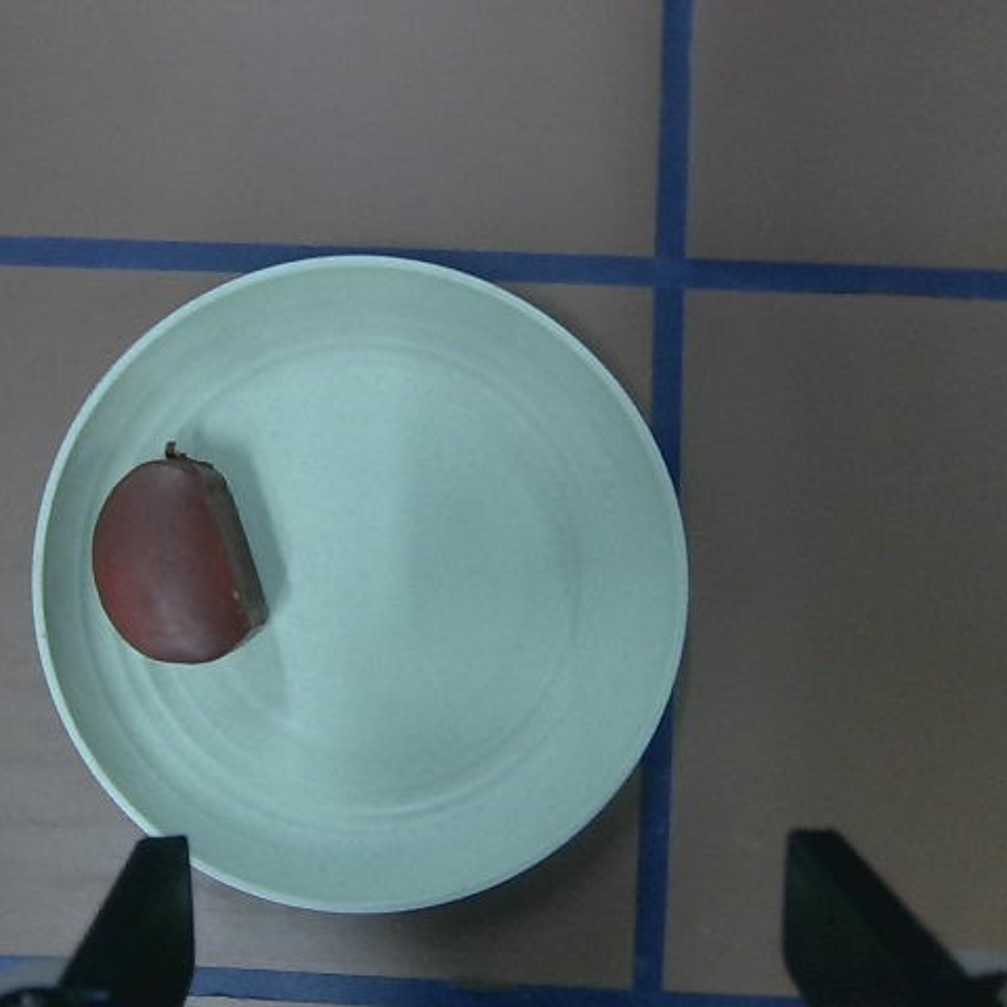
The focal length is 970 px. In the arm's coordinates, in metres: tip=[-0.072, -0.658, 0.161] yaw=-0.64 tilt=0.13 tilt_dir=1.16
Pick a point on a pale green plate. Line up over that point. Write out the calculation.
Pale green plate: at (450, 483)
Spot straight below the gripper: (459, 690)
Gap right in the picture: about -0.002 m
Gap up in the picture: about 0.068 m
Picture right, in the arm's axes = (cos(yaw), sin(yaw)) = (cos(-0.64), sin(-0.64)) = (0.802, -0.597)
Picture up, in the arm's axes = (-sin(yaw), cos(yaw)) = (0.597, 0.802)
Move = gap right * picture right + gap up * picture up = -0.002 * (0.802, -0.597) + 0.068 * (0.597, 0.802) = (0.039, 0.056) m
New position = tip + move = (-0.072, -0.658) + (0.039, 0.056) = (-0.033, -0.602) m
Distance to move = sqrt(0.039^2 + 0.056^2) = 0.068 m
Lined up already (within 0.02 m)? 0.068 >= 0.02, so no
